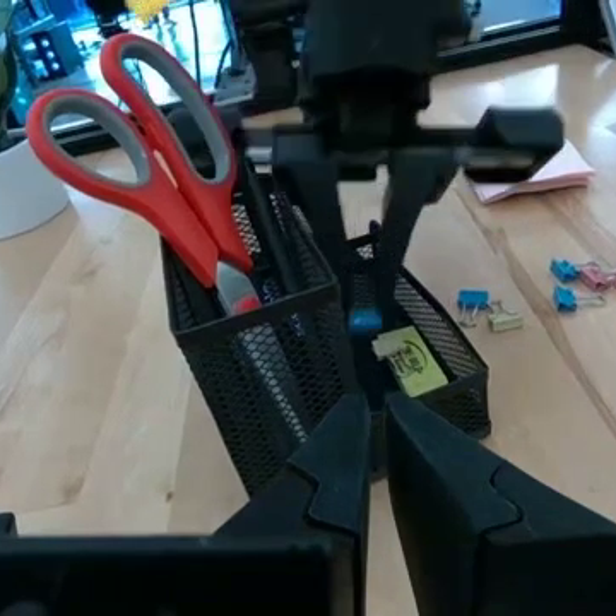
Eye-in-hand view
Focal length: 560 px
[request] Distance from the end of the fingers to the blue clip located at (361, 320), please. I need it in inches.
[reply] Around 6.2 inches, I'd say.
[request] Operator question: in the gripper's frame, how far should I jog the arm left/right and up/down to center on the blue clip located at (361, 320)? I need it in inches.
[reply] It's 0.4 inches to the right and 1.5 inches down.
